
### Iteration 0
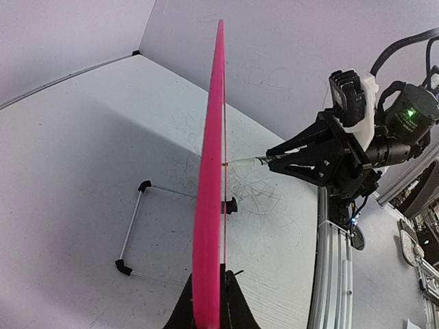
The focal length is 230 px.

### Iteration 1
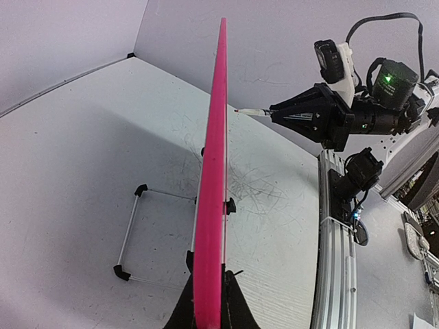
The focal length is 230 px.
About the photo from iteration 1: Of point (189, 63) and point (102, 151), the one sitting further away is point (189, 63).
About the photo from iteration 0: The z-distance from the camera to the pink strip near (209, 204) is 6.3 centimetres.
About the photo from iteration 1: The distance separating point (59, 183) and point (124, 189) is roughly 11.0 centimetres.
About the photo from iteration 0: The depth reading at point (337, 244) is 46.8 centimetres.
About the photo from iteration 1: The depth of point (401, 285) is 43.0 centimetres.
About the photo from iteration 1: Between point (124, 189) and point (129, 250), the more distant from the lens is point (124, 189).
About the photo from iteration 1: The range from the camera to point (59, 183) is 31.9 centimetres.
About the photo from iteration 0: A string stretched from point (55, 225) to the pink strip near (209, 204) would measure 31.0 centimetres.
